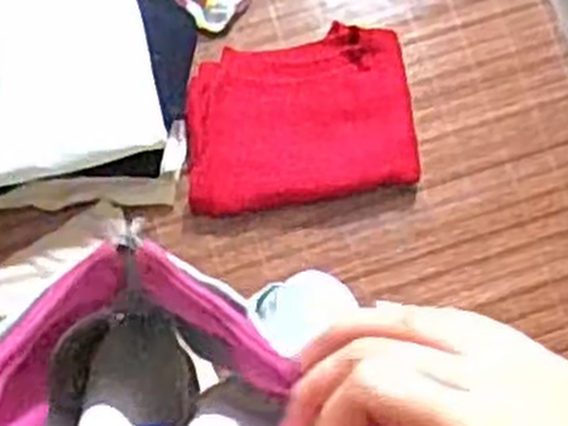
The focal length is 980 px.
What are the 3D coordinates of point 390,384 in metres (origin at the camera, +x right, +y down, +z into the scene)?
(0.035, 0.057, 0.325)

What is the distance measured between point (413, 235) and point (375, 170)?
0.336 feet

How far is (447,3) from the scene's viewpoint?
1.39m

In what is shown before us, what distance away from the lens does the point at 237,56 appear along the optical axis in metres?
1.30

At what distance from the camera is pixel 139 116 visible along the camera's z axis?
123.6 centimetres

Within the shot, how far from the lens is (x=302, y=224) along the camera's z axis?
132.3cm

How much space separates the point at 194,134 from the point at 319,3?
0.26 m

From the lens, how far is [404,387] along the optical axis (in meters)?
0.32

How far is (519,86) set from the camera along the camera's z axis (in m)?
1.39

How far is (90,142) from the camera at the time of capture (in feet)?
4.01

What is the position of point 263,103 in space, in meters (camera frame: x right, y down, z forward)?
(-0.027, -0.146, 1.297)

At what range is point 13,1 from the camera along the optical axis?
4.009 feet

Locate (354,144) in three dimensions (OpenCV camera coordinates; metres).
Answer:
(0.094, -0.091, 1.311)

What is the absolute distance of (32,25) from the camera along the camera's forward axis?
3.984 ft
